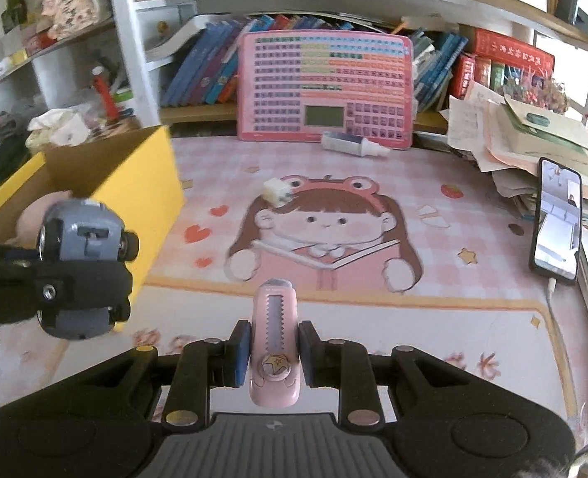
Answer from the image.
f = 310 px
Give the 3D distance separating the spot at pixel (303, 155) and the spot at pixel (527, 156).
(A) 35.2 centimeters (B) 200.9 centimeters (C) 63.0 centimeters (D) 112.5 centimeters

A

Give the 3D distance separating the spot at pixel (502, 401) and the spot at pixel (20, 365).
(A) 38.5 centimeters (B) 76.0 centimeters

A

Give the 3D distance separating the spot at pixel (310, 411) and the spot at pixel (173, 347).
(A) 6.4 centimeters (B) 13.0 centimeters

B

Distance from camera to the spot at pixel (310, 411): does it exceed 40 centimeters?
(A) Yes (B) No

B

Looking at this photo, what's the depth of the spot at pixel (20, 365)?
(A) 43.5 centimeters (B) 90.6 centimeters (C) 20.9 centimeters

C

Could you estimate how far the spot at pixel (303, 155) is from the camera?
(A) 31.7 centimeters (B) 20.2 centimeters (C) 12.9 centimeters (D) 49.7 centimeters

D

